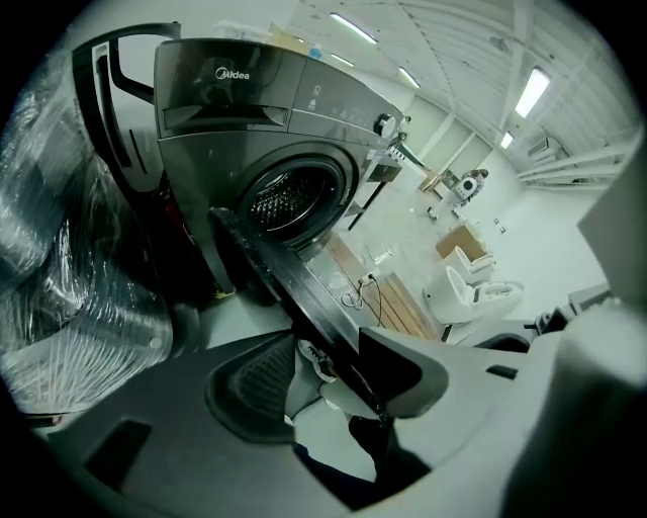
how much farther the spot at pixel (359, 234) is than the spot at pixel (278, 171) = 143 cm
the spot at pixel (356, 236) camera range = 169 cm
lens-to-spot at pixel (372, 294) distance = 100 cm
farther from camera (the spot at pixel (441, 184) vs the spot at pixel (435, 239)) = the spot at pixel (441, 184)
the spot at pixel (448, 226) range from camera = 335 cm
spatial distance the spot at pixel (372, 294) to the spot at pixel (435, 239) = 243 cm
